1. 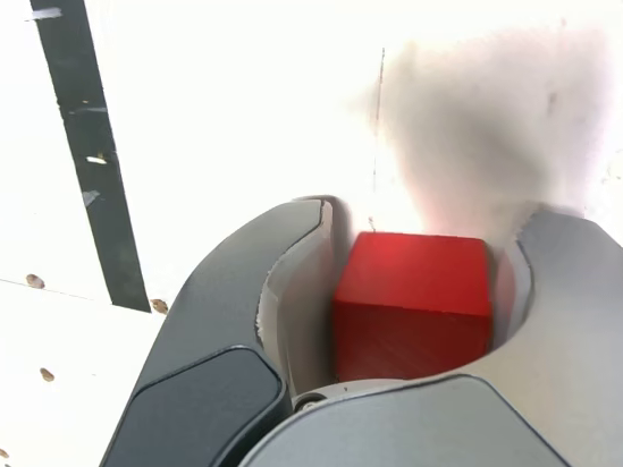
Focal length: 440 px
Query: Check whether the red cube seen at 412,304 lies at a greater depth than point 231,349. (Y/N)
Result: Y
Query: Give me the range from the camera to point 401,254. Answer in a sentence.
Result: It's 13.0 centimetres away.
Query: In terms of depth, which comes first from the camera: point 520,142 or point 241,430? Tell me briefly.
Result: Point 241,430, I think.
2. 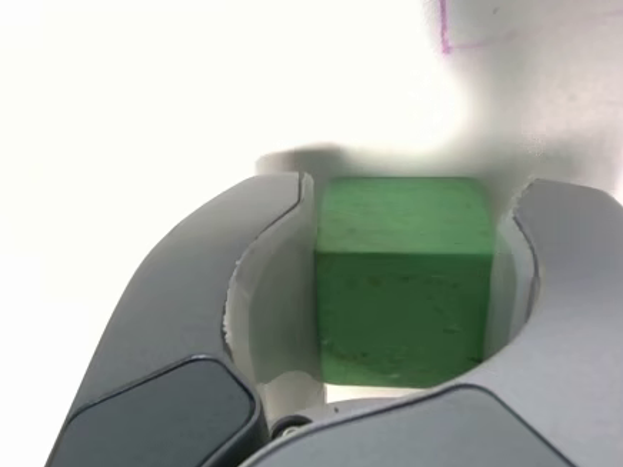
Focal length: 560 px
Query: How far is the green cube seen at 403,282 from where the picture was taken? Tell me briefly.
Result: Roughly 11.2 centimetres from the viewpoint.
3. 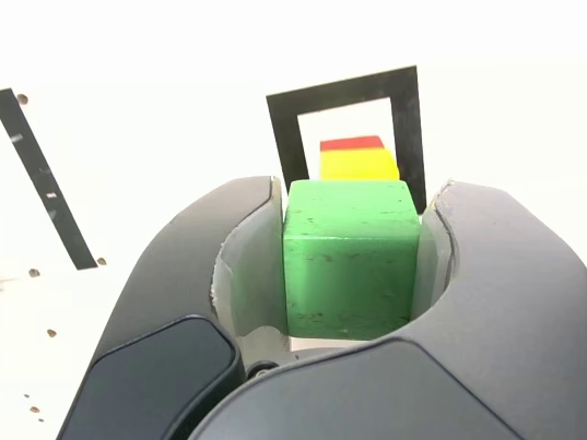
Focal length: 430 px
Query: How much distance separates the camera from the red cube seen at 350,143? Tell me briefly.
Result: Approximately 28.1 centimetres.
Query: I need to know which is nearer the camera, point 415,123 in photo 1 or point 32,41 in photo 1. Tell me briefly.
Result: Point 415,123 in photo 1, I think.
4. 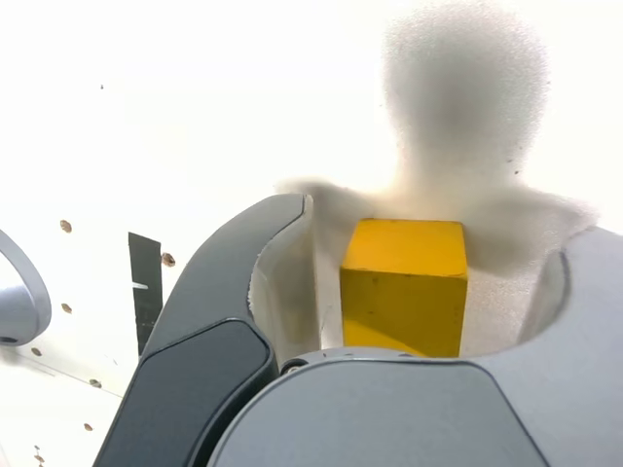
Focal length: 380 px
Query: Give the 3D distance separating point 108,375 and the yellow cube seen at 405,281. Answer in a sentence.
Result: They're about 24.3 centimetres apart.
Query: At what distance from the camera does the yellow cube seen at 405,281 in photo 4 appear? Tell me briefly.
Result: Estimated at 12.0 centimetres.
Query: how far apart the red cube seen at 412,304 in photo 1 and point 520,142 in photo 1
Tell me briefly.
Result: Looks like 5.4 centimetres.
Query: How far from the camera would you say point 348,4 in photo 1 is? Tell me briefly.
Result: Maybe 11.7 centimetres.
